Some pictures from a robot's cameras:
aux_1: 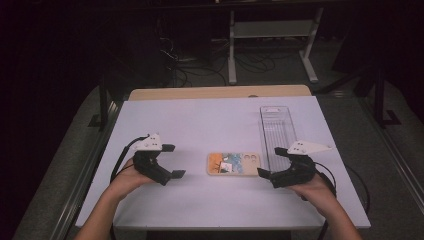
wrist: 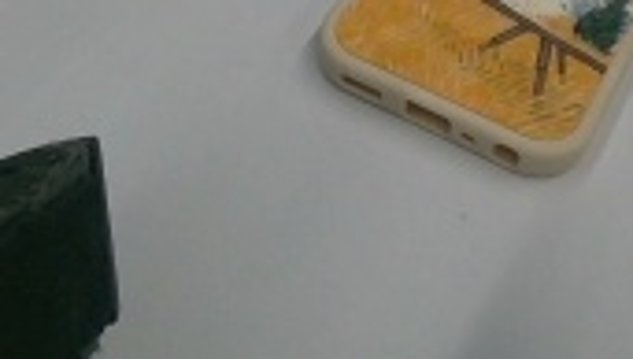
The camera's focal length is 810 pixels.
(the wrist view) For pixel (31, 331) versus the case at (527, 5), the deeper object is the case at (527, 5).
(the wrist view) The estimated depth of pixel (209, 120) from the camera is 8.8 inches.
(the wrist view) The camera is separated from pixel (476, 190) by 8.2 inches.
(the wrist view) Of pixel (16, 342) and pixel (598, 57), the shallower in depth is pixel (16, 342).
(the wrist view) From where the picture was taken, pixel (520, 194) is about 8.1 inches away.
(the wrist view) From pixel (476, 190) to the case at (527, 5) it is 2.3 inches.
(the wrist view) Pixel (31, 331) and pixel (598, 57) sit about 7.0 inches from each other.
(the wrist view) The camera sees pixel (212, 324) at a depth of 7.5 inches.
